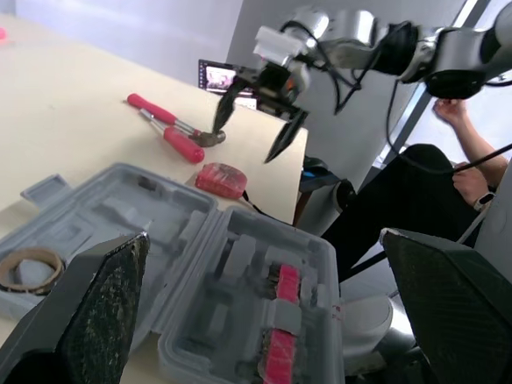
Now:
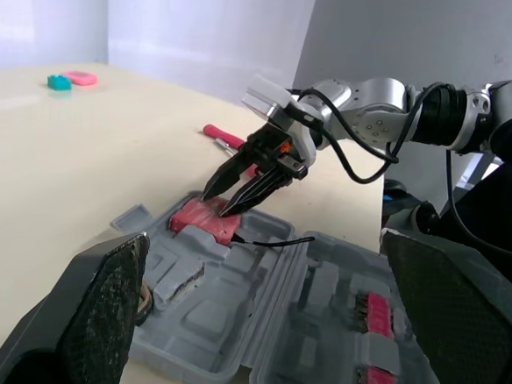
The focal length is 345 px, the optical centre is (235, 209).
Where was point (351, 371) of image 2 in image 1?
[257, 333]
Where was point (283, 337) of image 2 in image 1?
[197, 305]
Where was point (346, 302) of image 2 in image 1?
[260, 273]
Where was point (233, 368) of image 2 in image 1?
[143, 334]
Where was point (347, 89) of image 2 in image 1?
moved
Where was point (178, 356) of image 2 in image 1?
hidden
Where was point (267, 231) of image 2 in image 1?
[191, 204]
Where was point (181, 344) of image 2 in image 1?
hidden
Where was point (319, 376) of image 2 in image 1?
[229, 339]
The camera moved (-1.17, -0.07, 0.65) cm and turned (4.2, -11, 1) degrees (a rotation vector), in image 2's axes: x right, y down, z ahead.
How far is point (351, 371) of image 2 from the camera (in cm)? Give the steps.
Match in image 1: (257, 333)
Lens distortion: small
Corrected for the turn = (257, 333) rotated by (-4.2, 11, -1) degrees = (330, 366)
Shift in x = 330 − 351 = -21 px
Pixels from centre = 330 − 235 = 95 px
Depth = (focal length × move right − pixels from centre × move ahead) ÷ shift = (345 × (-1.17) − 95 × 0.65) ÷ (-21) = (-403.65 − 61.75) ÷ (-21) = -465.4 ÷ (-21) = 22.2 cm
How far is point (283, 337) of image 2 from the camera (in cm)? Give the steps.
Match in image 1: (197, 305)
Lens distortion: small
Corrected for the turn = (197, 305) rotated by (-4.2, 11, -1) degrees = (265, 333)
Shift in x = 265 − 283 = -18 px
Pixels from centre = 265 − 235 = 30 px
Depth = (focal length × move right − pixels from centre × move ahead) ÷ shift = (345 × (-1.17) − 30 × 0.65) ÷ (-18) = (-403.65 − 19.5) ÷ (-18) = -423.15 ÷ (-18) = 23.5 cm
